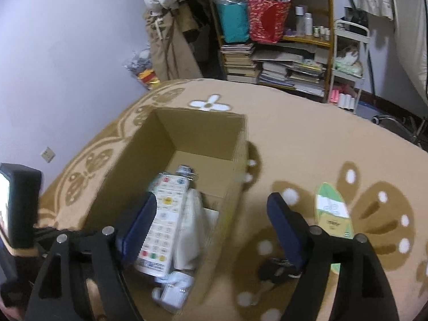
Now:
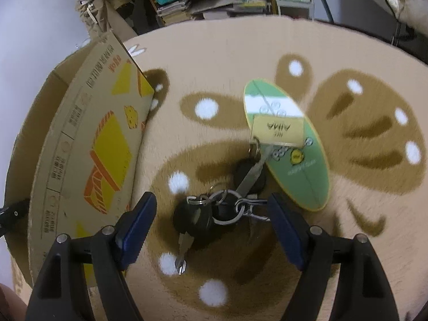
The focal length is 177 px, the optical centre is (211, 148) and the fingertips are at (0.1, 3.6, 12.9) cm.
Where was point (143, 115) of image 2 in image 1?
[242, 187]
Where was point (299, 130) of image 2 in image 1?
[344, 227]
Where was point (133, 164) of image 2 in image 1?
[229, 226]
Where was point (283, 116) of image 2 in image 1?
[337, 216]
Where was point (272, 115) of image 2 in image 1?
[331, 214]
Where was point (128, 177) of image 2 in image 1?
[227, 236]
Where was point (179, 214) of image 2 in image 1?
[265, 269]
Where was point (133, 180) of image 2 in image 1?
[227, 238]
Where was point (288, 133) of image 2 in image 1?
[337, 228]
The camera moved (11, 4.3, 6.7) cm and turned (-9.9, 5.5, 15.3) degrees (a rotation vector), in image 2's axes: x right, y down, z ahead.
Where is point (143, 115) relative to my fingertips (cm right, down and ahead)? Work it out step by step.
Match in image 1: (242, 187)
Lens distortion: too large to triangulate
Depth ≈ 19.9 cm
Right of the camera ≈ -8.1 cm
Down from the camera ≈ -4.0 cm
Offset = (right, down, depth) - fingertips = (-8.1, -4.0, 19.9) - (0.1, 3.6, 12.9) = (-8.2, -7.6, 7.0) cm
Between the fingers? no
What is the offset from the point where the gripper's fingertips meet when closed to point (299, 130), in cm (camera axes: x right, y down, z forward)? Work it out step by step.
Match in image 1: (344, 227)
Lens distortion: too large to triangulate
Depth ≈ 14.1 cm
Right of the camera ≈ 7.8 cm
Down from the camera ≈ -1.5 cm
Offset = (right, down, depth) - fingertips = (7.8, -1.5, 14.1) - (0.1, 3.6, 12.9) = (7.7, -5.1, 1.2) cm
Between the fingers? no
